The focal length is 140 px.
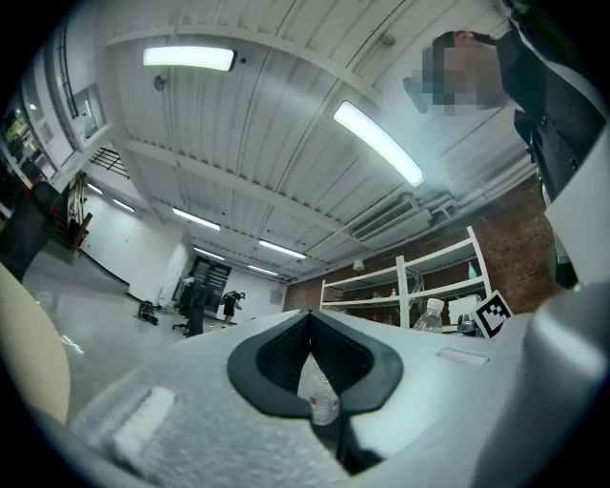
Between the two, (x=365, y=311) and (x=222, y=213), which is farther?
(x=222, y=213)

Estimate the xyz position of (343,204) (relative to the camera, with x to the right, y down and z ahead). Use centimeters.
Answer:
(63.3, -61.5, 240.8)

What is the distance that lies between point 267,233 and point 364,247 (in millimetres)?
2532

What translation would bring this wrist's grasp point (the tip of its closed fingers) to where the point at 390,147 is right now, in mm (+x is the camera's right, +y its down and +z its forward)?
(767, -918, 984)

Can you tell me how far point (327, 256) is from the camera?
438.4 cm

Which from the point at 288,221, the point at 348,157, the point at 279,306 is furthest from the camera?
the point at 279,306

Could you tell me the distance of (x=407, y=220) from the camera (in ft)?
6.569

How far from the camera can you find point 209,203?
2.884 m

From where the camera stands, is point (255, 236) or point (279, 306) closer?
point (255, 236)

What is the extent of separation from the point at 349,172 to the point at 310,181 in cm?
59.6

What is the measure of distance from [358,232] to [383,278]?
38.28 inches

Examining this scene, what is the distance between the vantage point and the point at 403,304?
1.505m

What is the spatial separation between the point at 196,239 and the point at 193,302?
16.649 feet

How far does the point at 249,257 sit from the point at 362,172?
16.450ft

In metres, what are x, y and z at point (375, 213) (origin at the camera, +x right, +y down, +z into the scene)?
(1.218, -0.465, 2.417)

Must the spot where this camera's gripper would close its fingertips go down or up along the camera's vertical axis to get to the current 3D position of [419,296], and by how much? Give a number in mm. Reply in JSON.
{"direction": "down", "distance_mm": 663}

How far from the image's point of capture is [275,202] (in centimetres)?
235.6

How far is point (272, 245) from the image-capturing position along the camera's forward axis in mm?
3351

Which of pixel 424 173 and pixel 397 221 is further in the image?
pixel 397 221

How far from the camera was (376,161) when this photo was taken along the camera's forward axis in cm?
161.7

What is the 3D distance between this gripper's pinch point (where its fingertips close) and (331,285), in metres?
3.237

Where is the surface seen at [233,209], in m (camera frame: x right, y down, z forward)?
(-1.654, -0.689, 2.979)

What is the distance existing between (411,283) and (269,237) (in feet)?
11.280

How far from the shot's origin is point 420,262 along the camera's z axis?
1570 millimetres

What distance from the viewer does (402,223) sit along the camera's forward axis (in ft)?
6.815

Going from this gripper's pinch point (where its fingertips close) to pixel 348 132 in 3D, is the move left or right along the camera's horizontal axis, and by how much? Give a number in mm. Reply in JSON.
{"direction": "right", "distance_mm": 460}

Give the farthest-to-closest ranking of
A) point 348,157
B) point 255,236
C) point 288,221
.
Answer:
1. point 255,236
2. point 288,221
3. point 348,157
